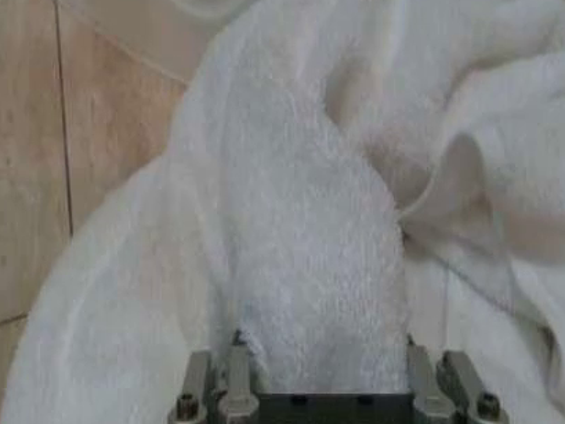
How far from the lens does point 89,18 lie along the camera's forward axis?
1.412ft

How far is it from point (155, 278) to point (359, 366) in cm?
9.5

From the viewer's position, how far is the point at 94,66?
401 mm

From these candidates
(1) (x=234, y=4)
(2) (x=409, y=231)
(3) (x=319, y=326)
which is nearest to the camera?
(3) (x=319, y=326)

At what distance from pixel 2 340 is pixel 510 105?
0.987 feet

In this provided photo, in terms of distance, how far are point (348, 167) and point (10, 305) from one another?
232 mm

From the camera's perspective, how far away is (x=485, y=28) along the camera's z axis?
8.62 inches

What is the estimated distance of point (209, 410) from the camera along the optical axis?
135mm

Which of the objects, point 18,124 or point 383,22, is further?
point 18,124

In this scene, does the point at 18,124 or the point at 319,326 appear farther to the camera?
the point at 18,124

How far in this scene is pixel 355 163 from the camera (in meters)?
0.18

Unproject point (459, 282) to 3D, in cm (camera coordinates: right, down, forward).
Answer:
(8.8, 2.6, 22.0)

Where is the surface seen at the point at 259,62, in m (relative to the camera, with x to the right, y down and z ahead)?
(-0.010, -0.050, 0.201)

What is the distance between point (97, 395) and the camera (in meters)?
0.18

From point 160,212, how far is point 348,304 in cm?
10.0

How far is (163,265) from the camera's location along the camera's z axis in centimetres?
20.4

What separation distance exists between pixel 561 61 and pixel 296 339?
0.565 feet

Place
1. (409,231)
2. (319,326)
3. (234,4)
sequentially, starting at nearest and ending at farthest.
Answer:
(319,326)
(409,231)
(234,4)

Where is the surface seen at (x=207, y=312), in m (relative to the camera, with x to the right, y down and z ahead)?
(-0.031, 0.031, 0.188)

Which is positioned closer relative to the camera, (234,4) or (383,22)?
(383,22)

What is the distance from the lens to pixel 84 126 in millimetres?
364

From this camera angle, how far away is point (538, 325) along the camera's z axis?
0.20 m

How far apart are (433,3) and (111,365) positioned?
19.1 centimetres
